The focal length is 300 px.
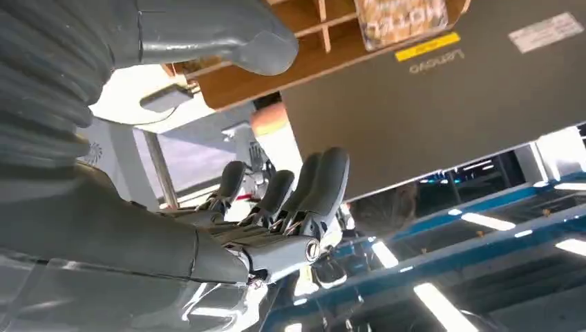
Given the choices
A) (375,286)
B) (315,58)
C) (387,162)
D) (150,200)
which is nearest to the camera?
(315,58)

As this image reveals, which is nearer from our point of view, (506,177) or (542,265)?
(542,265)

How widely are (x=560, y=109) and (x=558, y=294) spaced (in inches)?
144.23

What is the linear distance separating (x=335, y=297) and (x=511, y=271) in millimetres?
2054

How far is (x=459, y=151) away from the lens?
0.29m

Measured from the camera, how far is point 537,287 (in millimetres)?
3000

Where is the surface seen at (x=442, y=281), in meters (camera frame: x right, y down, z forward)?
(1.802, 1.375, 3.590)

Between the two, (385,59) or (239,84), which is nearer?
(239,84)

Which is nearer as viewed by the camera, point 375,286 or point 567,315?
point 567,315

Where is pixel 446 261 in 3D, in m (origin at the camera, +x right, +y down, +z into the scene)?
(1.924, 1.168, 3.733)

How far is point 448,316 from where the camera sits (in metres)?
2.71

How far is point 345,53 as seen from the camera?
0.699 ft

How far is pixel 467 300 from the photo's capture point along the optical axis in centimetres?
317.7

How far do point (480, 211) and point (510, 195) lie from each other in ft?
1.73

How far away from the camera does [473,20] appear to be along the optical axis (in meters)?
0.34

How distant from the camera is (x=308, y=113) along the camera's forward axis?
0.35m

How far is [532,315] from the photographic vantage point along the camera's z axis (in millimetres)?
2742

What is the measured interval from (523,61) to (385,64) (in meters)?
0.14

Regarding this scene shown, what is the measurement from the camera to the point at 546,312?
2.73 m

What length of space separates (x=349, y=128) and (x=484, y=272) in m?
4.01

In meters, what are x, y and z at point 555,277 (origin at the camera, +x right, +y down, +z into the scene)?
(2.681, 1.115, 3.035)

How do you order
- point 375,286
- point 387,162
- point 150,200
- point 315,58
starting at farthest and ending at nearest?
1. point 375,286
2. point 150,200
3. point 387,162
4. point 315,58

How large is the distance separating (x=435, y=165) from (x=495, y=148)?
5.8cm
